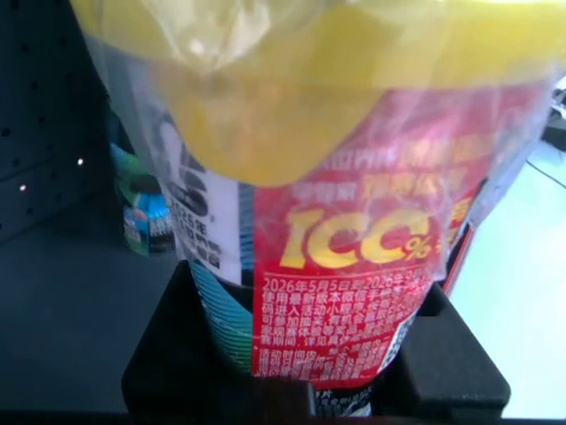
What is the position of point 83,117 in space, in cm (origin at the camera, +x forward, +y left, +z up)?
(29.4, 15.6, 7.4)

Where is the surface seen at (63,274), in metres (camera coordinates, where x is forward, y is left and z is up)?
(0.285, 0.168, -0.047)

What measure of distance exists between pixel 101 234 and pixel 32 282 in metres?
0.065

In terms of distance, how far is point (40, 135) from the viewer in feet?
0.891

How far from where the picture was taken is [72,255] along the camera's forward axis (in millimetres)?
299

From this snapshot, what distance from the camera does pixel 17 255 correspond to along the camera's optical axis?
285mm

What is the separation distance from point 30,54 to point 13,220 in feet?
0.416

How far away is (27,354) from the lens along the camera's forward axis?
0.240 m

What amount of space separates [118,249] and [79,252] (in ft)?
0.098

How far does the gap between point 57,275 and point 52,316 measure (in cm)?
3.5

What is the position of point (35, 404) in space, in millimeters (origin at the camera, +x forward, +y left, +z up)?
(224, 150, -116)

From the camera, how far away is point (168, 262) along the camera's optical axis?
0.320 meters

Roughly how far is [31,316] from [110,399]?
0.083 meters

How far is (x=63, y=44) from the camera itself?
0.253 meters

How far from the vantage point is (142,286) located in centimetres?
29.8

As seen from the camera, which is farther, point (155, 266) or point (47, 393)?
point (155, 266)

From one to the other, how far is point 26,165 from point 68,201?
0.055 meters

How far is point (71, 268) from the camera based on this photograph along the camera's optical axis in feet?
0.955

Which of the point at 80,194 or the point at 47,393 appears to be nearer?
the point at 47,393

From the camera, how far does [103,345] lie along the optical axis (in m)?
0.258

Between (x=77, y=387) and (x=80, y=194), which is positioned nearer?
(x=77, y=387)
